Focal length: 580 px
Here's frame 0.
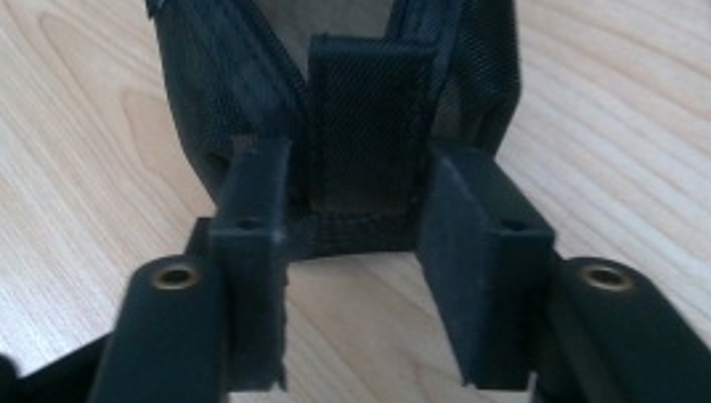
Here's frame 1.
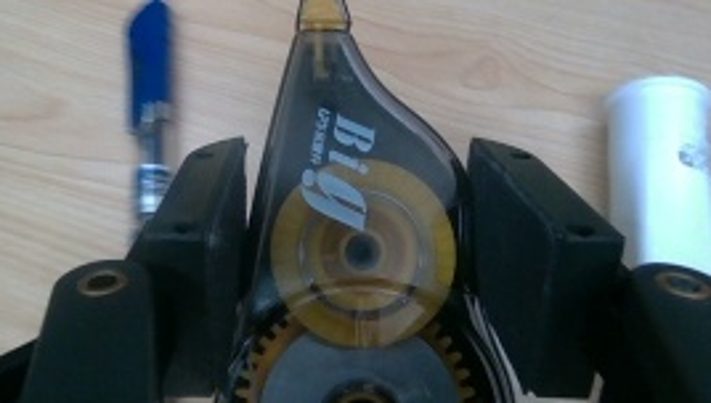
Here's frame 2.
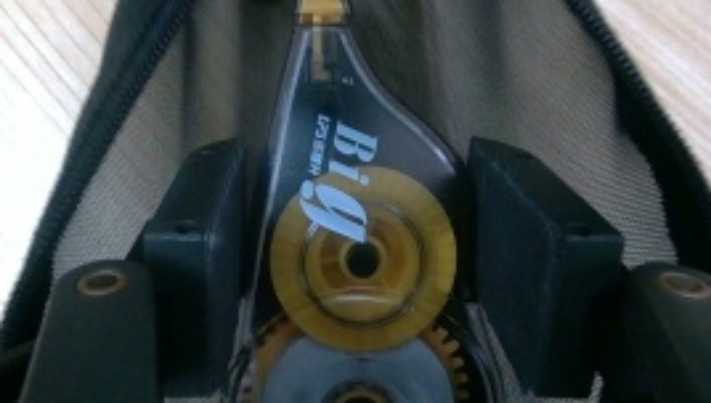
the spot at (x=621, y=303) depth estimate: 75 mm
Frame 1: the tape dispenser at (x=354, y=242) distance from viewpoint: 87 mm
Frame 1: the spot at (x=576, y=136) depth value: 183 mm
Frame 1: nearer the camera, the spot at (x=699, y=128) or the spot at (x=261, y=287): the spot at (x=261, y=287)
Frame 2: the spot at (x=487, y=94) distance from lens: 161 mm
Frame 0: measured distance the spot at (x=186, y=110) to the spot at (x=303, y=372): 77 mm
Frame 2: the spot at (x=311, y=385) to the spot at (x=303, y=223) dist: 24 mm
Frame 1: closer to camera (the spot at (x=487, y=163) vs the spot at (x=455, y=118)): the spot at (x=487, y=163)
